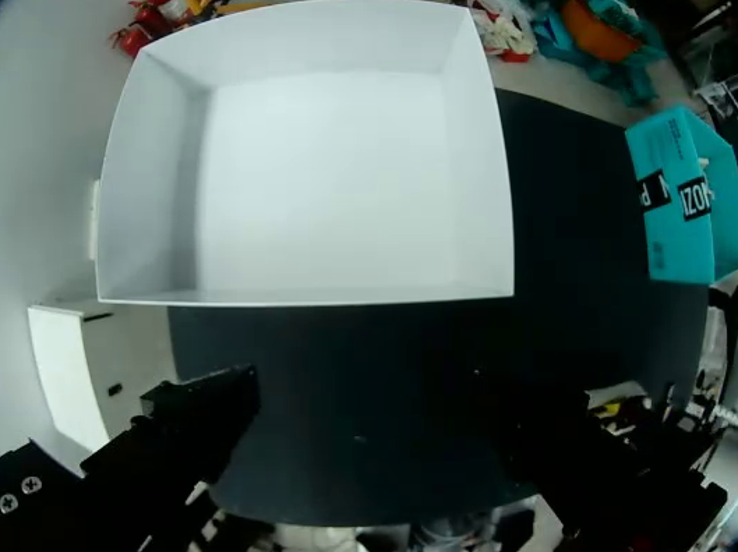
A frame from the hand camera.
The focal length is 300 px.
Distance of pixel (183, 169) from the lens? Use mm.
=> Its depth is about 327 millimetres.
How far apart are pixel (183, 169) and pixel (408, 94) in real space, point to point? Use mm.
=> I get 320 millimetres.
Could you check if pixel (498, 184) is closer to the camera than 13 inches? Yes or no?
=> yes
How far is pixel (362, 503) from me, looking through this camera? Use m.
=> It's about 0.358 metres away.
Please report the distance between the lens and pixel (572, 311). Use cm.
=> Roughly 35.5 centimetres from the viewpoint.
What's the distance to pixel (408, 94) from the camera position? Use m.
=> 0.331 metres.
